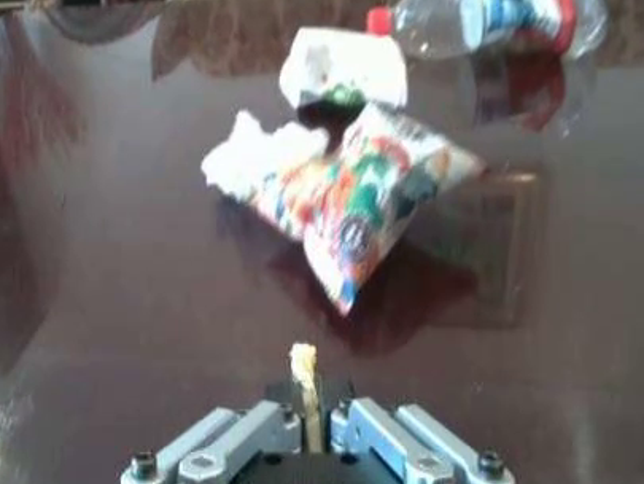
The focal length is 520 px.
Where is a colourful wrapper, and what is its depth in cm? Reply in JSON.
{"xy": [371, 193], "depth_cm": 27.9}
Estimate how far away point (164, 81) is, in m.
0.579
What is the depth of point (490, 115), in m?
0.437
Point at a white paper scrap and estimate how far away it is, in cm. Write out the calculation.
Pixel: (344, 70)
Opposite edges: (282, 68), (406, 68)
Span in the image = 406 - 282 = 124 px
Physical span: about 10.7 cm
Depth = focal length * physical span / span in the image = 520 * 10.7 / 124 = 44.9 cm
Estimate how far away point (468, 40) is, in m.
0.516
